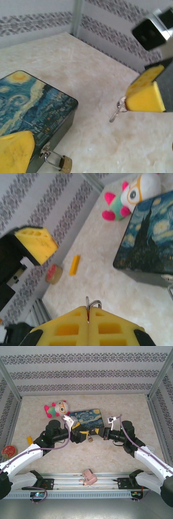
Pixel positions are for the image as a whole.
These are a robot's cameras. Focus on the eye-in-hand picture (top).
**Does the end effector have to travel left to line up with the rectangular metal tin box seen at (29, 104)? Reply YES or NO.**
YES.

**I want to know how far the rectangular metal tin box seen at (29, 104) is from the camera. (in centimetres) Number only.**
28.6

